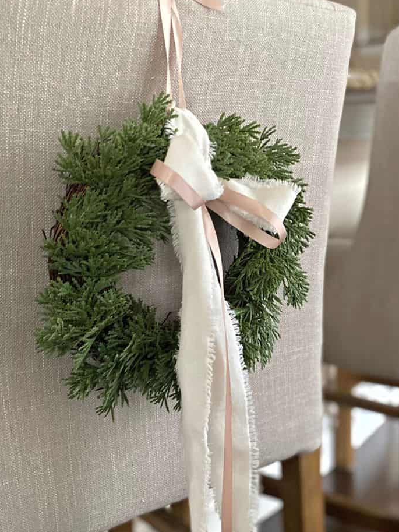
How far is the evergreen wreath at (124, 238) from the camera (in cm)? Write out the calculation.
Edge pixels: (168, 96), (168, 410)
True size ≈ 22.5 cm
Size in the image = 410 - 96 = 314 px
Focal length ≈ 750 px
Depth = focal length * true size / size in the image = 750 * 22.5 / 314 = 53.7 cm
